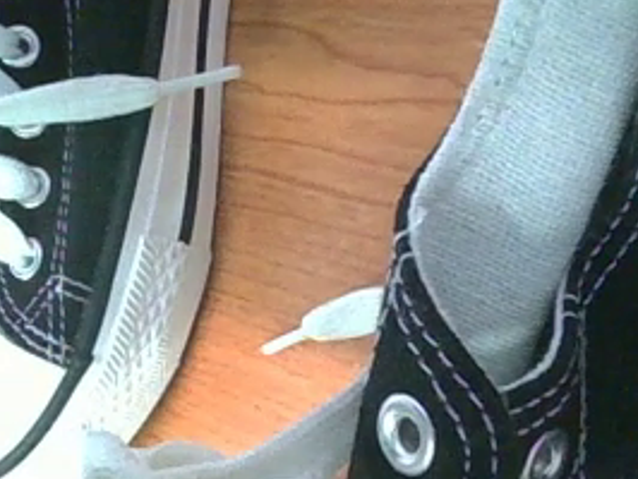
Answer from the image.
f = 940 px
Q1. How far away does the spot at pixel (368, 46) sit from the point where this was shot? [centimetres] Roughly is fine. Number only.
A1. 20

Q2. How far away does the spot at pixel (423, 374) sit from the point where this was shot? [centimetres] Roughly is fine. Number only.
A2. 11

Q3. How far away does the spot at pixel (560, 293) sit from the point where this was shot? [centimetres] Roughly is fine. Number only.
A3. 12

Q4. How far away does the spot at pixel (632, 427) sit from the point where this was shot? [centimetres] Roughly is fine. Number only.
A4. 12

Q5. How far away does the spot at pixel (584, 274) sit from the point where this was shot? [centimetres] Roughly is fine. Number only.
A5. 12

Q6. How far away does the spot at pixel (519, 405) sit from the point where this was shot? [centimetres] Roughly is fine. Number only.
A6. 11

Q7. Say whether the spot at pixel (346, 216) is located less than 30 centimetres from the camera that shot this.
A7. yes

